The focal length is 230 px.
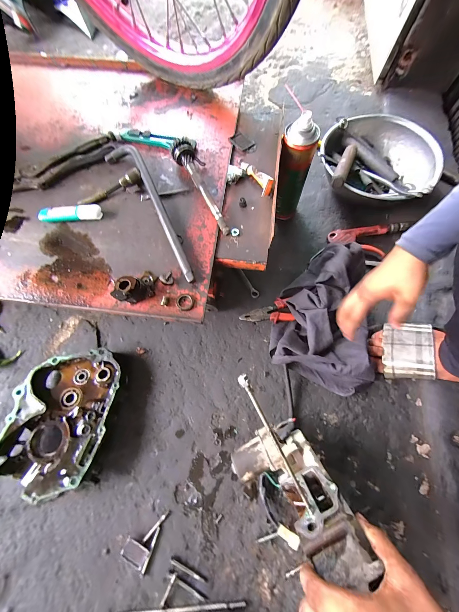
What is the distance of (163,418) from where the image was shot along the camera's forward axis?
460 mm

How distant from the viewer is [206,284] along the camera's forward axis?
0.369m

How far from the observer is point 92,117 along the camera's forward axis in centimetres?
49.2

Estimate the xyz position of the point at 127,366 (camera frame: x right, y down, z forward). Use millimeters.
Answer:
(-214, 127, 489)

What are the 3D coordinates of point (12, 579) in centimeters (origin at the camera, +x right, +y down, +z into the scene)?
(-36.8, 46.5, 39.4)

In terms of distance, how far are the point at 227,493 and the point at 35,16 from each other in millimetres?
1743

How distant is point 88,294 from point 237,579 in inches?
20.77

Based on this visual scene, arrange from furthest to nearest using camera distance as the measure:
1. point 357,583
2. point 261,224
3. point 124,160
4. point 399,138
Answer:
point 399,138 > point 124,160 > point 261,224 > point 357,583

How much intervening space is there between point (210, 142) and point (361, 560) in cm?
65.5

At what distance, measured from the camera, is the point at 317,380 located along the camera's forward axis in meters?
0.463

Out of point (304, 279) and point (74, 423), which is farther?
point (304, 279)

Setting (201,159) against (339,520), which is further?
(201,159)

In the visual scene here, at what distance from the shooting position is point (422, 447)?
1.382 feet

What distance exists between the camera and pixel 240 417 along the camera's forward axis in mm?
456

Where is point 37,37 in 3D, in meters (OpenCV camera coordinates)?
(-0.717, -1.004, 0.867)

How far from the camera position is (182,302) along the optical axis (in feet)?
1.175

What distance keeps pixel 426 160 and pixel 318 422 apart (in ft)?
2.129

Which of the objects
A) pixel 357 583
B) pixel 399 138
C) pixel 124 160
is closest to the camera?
pixel 357 583

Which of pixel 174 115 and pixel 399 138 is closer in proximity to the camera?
pixel 174 115

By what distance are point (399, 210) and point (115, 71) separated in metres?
0.773

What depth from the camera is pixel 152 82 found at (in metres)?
0.528

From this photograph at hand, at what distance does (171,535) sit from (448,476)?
488mm

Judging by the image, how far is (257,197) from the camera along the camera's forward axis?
1.374ft
